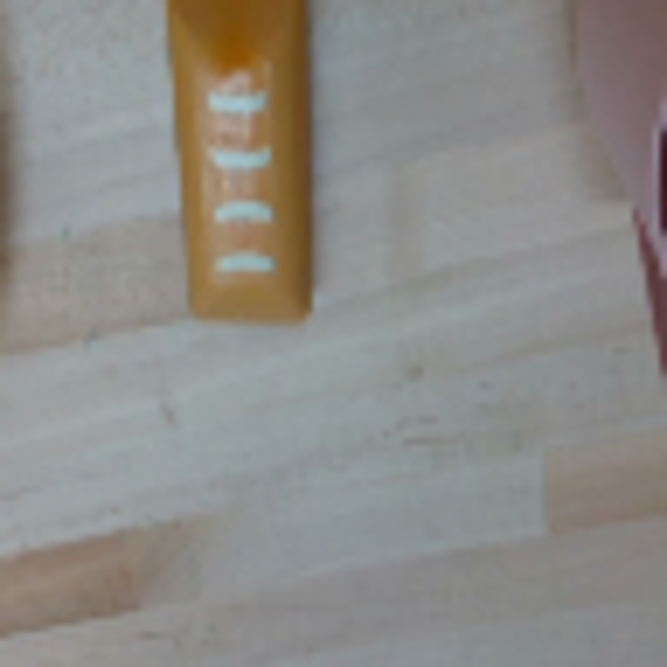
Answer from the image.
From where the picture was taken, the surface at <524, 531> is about 36.9 centimeters away.
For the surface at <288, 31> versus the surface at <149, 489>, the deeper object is the surface at <149, 489>.
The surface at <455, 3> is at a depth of 30.0 centimeters.
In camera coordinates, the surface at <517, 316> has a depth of 33.7 centimeters.
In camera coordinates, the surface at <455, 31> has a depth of 30.3 centimeters.
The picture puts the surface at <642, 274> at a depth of 32.8 centimeters.
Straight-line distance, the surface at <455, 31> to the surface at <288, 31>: 6.0 centimeters.
